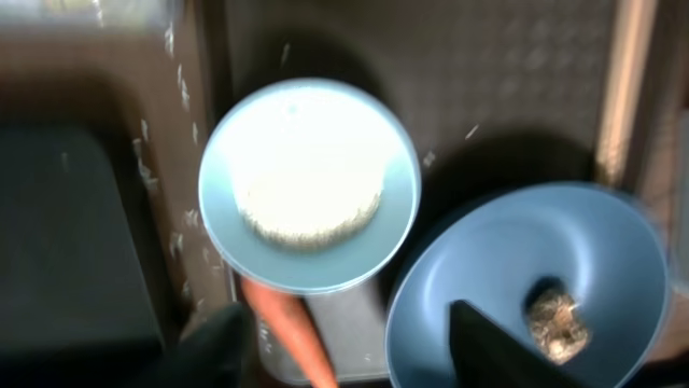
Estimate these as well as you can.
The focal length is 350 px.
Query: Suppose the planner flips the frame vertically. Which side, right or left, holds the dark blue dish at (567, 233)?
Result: right
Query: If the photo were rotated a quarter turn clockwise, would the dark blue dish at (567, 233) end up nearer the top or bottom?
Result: bottom
